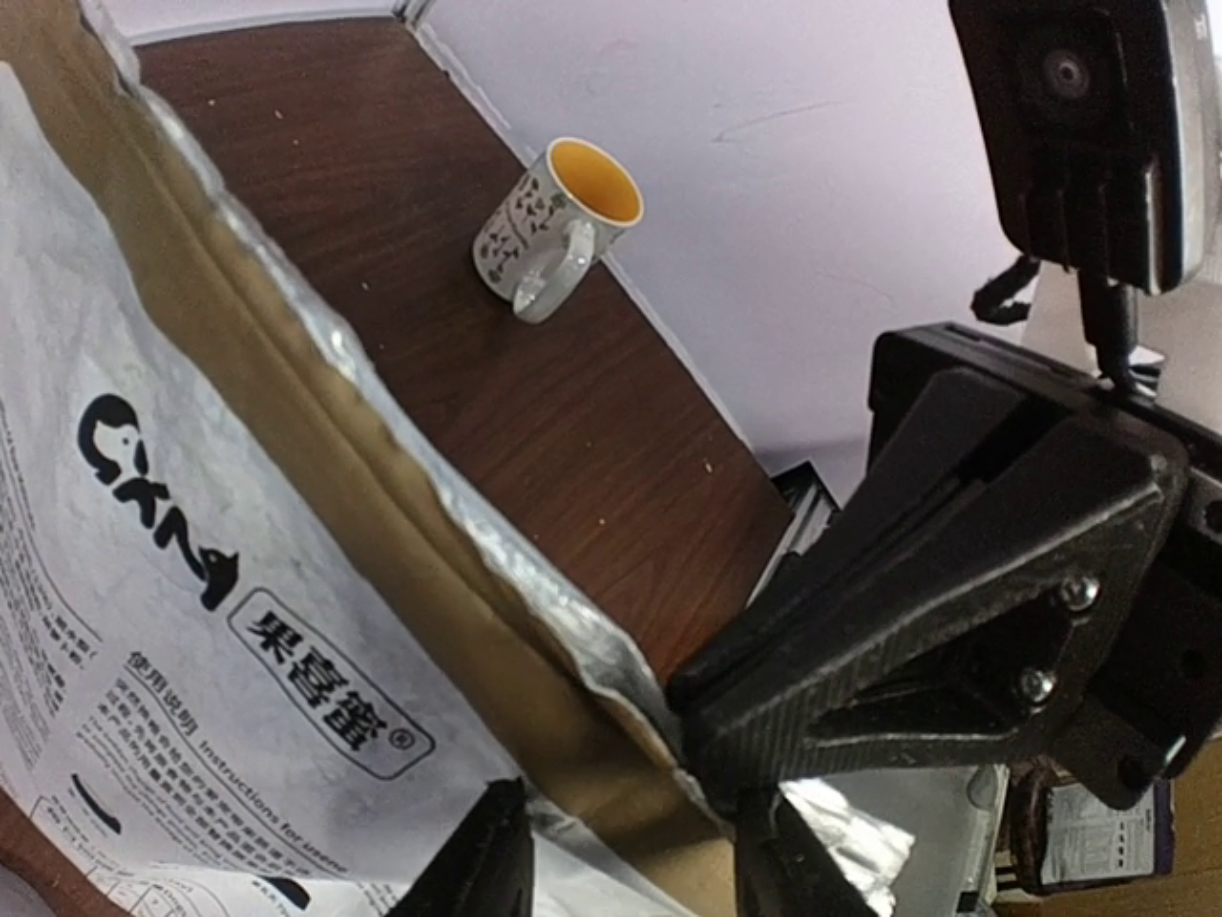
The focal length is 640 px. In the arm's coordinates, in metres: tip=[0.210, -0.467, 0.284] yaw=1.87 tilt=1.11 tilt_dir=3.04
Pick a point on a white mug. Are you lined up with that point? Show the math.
White mug: at (575, 201)
Going straight down, the gripper lands at: (633, 811)
Offset right in the picture: about 0.057 m (measured parallel to the ground, though from here the point appears left of the landing spot)
Offset up in the picture: about 0.367 m
Picture right, in the arm's axes = (cos(yaw), sin(yaw)) = (cos(1.87), sin(1.87)) = (-0.295, 0.956)
Picture up, in the arm's axes = (-sin(yaw), cos(yaw)) = (-0.956, -0.295)
Move = offset right * picture right + offset up * picture up = 0.057 * (-0.295, 0.956) + 0.367 * (-0.956, -0.295) = (-0.368, -0.054) m
New position = tip + move = (0.210, -0.467) + (-0.368, -0.054) = (-0.158, -0.521) m
Length of the move = sqrt((-0.368)^2 + (-0.054)^2) = 0.372 m
Lined up (within 0.02 m)? 0.372 >= 0.02, so no
